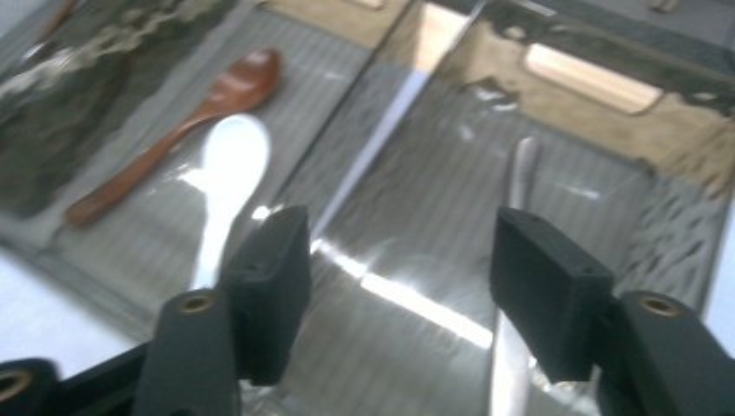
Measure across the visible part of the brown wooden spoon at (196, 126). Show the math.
Real span ≈ 17.8 cm
Edge pixels: (80, 226), (280, 55)
Apparent span = √((280 − 80)² + (226 − 55)²) = 263 px
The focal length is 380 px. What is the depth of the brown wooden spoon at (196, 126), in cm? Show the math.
Depth = focal length × real span / apparent span = 380 × 17.8 / 263 = 25.7 cm
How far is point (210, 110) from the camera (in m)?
0.27
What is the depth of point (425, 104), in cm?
22.6
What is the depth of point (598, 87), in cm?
24.2
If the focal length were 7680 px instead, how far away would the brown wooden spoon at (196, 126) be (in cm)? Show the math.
Depth = focal length × real span / apparent span = 7680 × 17.8 / 263 = 519.8 cm
